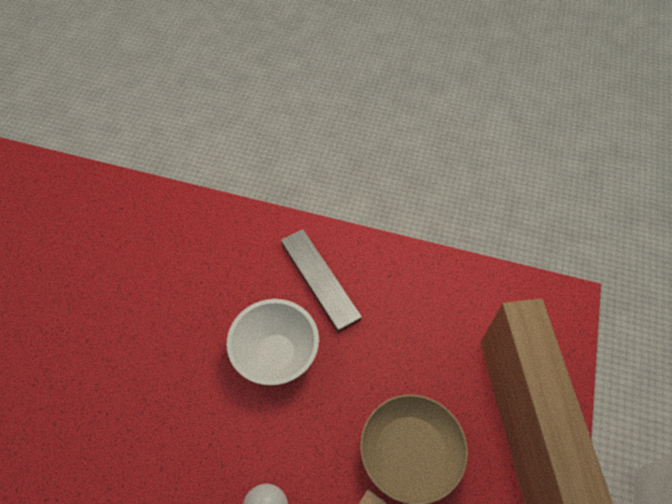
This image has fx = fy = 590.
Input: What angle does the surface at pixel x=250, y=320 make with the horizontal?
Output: 59 deg
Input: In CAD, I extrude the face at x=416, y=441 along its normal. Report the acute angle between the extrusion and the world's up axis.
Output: 0 deg
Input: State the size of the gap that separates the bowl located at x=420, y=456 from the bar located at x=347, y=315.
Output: 100 millimeters
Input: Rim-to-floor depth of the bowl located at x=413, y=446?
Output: 23 millimeters
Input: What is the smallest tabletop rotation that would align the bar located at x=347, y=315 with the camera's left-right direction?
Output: 59 deg
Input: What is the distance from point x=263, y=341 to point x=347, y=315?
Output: 98 millimeters
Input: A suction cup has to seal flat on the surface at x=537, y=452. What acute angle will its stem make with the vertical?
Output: 90 deg
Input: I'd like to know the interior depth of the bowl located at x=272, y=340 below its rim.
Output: 33 millimeters
